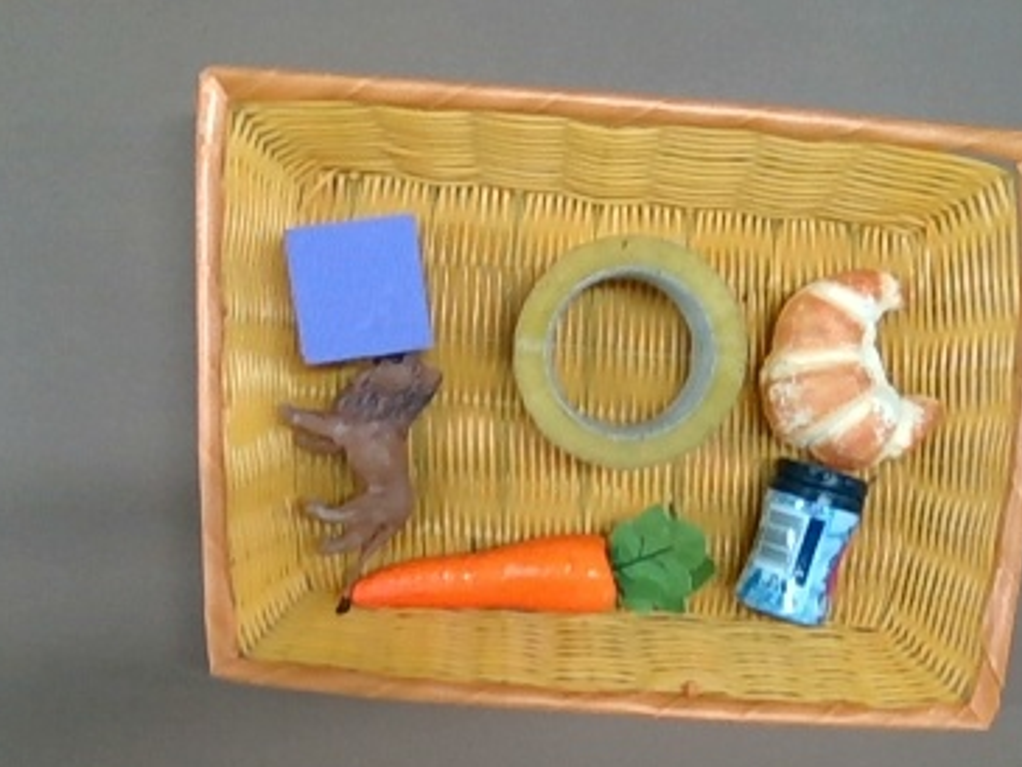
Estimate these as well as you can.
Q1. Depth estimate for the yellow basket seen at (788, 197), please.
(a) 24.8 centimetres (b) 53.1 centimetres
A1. (b)

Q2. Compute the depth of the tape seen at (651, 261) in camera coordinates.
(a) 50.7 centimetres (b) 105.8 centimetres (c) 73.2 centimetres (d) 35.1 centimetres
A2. (a)

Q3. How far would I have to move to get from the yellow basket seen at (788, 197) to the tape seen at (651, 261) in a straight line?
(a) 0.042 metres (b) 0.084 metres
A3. (b)

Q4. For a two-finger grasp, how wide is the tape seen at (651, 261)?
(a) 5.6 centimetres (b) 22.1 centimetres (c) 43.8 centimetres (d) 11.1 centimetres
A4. (d)

